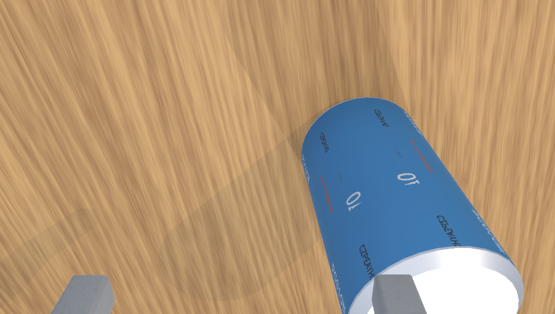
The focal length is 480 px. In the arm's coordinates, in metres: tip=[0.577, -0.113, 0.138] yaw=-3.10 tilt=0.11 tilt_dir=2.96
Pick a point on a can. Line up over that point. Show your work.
Can: pixel (400, 214)
Spot straight below the gripper: (228, 59)
Error right in the picture ≈ 0.059 m
Error up in the picture ≈ -0.024 m
Picture right, in the arm's axes = (cos(yaw), sin(yaw)) = (cos(-3.10), sin(-3.10)) = (-0.999, -0.042)
Picture up, in the arm's axes = (-sin(yaw), cos(yaw)) = (0.042, -0.999)
Move = error right · picture right + error up · picture up = 0.059 · (-0.999, -0.042) + (-0.024) · (0.042, -0.999) = (-0.060, 0.021) m
Target = tip + move = (0.577, -0.113) + (-0.060, 0.021) = (0.517, -0.092) m
Distance to move = √((-0.060)² + 0.021²) = 0.064 m
Lined up before moving (within 0.02 m)? 0.064 ≥ 0.02, so no
